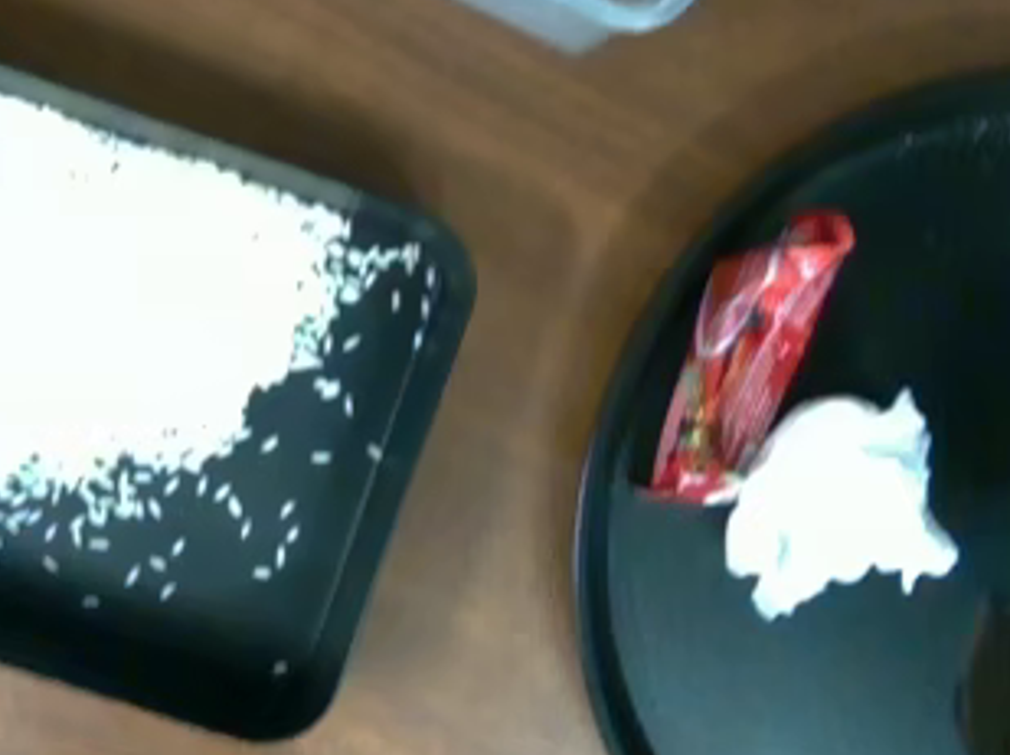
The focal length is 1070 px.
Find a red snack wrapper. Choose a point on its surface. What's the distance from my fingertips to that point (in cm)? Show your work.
Where the fingertips would meet: at (444, 658), depth ≈ 9.5 cm
Red snack wrapper: at (766, 292), depth ≈ 36.2 cm
Forward = object depth - fingertip depth = 36.2 - 9.5 = 26.7 cm
Right of the fingertips ≈ 10.7 cm
Down from the fingertips ≈ -3.0 cm
Total distance = sqrt(forward^2 + right^2 + down^2) = sqrt(26.7^2 + 10.7^2 + (-3.0)^2) = 28.9 cm
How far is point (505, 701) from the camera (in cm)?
39.6
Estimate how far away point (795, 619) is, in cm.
40.0
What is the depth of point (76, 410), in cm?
37.9
